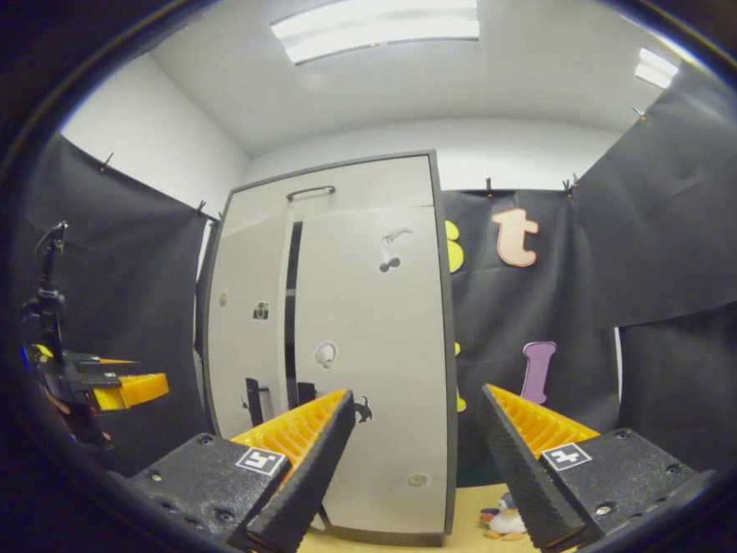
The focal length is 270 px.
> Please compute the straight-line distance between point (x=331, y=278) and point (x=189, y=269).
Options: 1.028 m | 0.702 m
1.028 m
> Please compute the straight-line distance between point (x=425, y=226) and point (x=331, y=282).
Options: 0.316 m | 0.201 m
0.201 m
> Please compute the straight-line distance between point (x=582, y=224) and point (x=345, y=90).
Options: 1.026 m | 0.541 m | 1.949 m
1.949 m
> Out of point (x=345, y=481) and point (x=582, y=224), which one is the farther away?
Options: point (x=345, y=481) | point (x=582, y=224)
point (x=582, y=224)
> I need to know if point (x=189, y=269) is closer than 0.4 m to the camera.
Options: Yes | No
No
